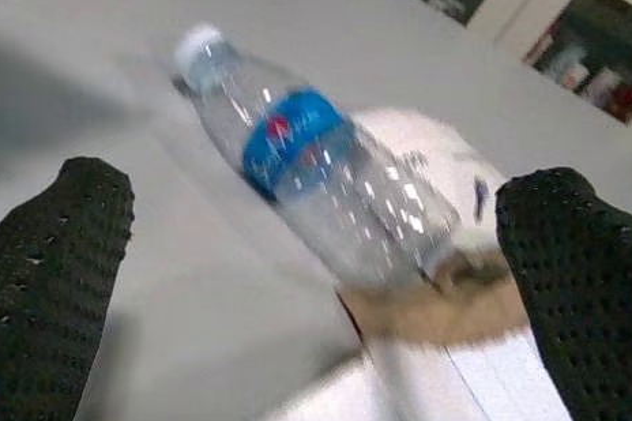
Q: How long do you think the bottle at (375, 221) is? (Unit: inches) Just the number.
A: 6.1
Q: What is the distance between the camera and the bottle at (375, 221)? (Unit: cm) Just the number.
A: 22.6
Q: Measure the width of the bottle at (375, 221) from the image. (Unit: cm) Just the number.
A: 4.6
